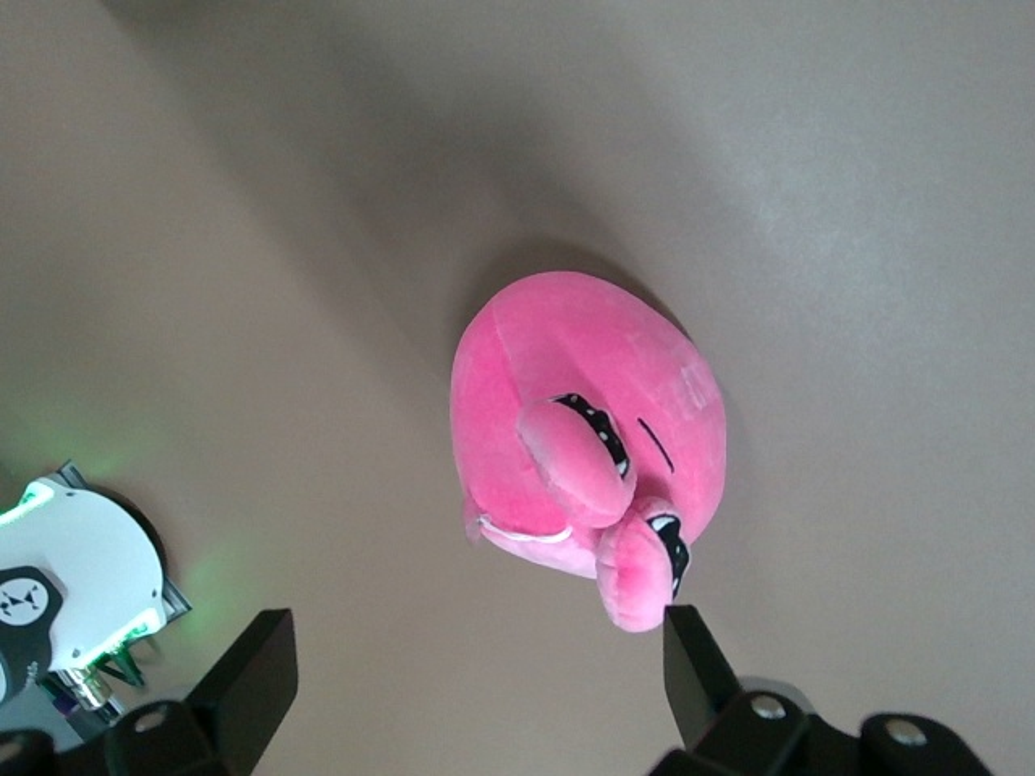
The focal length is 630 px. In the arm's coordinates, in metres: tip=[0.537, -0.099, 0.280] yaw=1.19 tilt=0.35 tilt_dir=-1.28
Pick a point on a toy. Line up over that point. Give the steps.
Toy: pixel (582, 438)
Spot straight below the gripper: (553, 472)
Gap right in the image ≈ 0.009 m
Gap up in the image ≈ 0.010 m
Image right, in the arm's axes = (cos(yaw), sin(yaw)) = (cos(1.19), sin(1.19)) = (0.372, 0.928)
Image up, in the arm's axes = (-sin(yaw), cos(yaw)) = (-0.928, 0.372)
Move = gap right × image right + gap up × image up = 0.009 × (0.372, 0.928) + 0.010 × (-0.928, 0.372) = (-0.006, 0.012) m
Goal = tip + move = (0.537, -0.099) + (-0.006, 0.012) = (0.531, -0.087) m
Length of the move = √((-0.006)² + 0.012²) = 0.013 m
Lined up already (within 0.02 m)? 0.013 < 0.02, so yes
